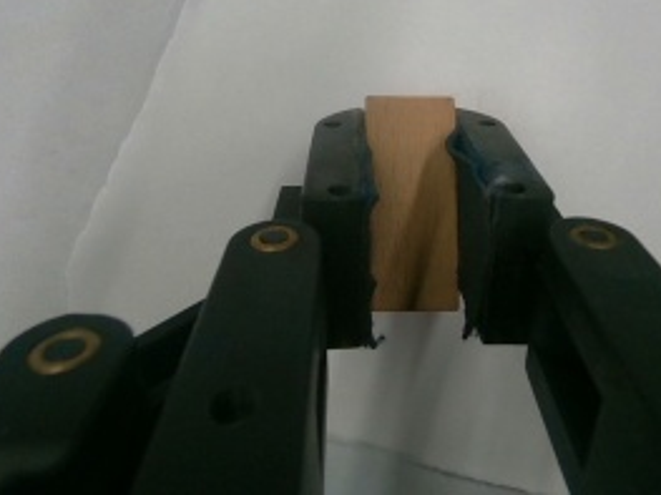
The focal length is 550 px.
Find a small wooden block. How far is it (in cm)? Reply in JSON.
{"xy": [408, 121], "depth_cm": 10.0}
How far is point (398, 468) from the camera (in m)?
0.11
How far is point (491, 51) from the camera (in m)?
0.12
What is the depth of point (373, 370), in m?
0.11
